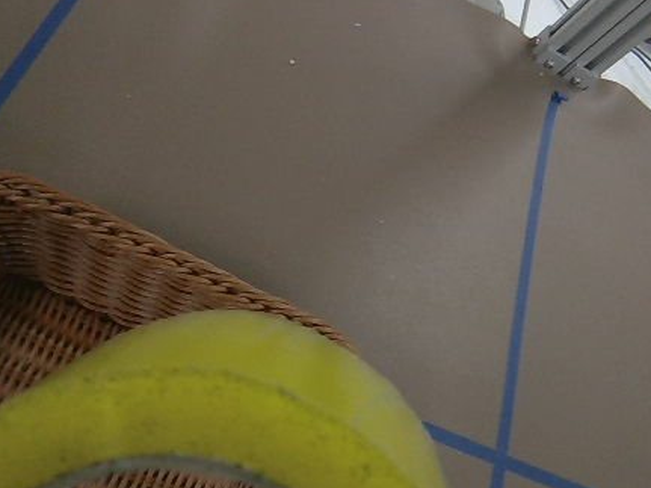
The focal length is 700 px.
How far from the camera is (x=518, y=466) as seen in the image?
50.1cm

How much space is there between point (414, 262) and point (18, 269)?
10.55 inches

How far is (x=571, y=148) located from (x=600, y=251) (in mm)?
101

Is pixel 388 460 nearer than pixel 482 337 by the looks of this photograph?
Yes

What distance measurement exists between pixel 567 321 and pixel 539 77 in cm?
24.0

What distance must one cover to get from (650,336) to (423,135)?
26.1cm

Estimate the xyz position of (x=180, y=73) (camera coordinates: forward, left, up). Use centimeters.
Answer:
(51.1, 10.5, 12.4)

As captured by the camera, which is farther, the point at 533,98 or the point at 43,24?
the point at 533,98

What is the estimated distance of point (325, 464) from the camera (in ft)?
0.39

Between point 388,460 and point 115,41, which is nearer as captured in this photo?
point 388,460

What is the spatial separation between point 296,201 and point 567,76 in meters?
0.32

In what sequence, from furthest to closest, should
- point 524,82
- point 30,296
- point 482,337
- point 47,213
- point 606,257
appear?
1. point 524,82
2. point 606,257
3. point 482,337
4. point 30,296
5. point 47,213

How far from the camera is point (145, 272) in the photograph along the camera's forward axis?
39.3 centimetres

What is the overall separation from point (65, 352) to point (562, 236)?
1.320 feet

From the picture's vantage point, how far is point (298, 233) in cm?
50.1

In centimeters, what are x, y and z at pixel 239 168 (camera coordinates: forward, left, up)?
(50.2, 6.1, 5.4)

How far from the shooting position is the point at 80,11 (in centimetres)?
49.9

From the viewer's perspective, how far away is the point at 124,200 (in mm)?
463

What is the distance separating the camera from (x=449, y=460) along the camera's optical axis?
48.3 centimetres

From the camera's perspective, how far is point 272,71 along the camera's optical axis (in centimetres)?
54.2

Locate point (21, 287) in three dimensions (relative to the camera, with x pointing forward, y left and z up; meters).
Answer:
(0.410, 0.171, -0.024)

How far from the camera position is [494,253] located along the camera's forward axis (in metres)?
0.56

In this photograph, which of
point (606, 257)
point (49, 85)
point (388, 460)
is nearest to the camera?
point (388, 460)
